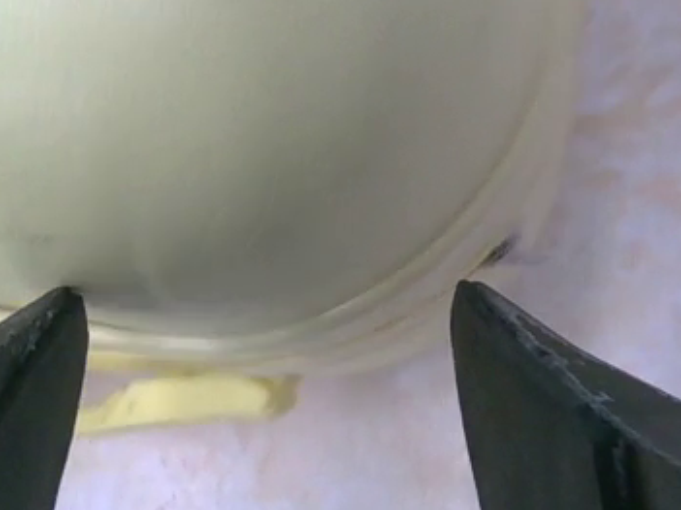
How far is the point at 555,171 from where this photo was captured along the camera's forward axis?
1.002ft

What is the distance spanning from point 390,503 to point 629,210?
132 mm

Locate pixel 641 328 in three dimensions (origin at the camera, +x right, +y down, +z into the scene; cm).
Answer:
(9.9, 2.4, 28.8)

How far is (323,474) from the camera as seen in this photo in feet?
1.038

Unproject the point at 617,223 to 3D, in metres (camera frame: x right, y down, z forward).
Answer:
(0.095, -0.011, 0.296)

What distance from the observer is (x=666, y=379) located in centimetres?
28.3

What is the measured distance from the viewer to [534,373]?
10.5 centimetres

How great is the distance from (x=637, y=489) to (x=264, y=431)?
0.261 meters

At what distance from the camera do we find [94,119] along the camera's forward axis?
0.409 feet

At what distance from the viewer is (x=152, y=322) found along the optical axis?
0.533 feet

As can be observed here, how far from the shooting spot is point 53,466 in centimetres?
12.6

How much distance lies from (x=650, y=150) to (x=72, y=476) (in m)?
0.262

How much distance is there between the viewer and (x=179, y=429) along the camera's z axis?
13.42 inches

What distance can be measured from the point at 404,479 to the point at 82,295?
188mm

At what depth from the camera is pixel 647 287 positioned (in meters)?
0.290

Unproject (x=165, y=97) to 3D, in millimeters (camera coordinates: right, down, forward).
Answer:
(-27, -24, 125)

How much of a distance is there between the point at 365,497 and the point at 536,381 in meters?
0.219

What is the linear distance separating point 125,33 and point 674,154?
0.747ft
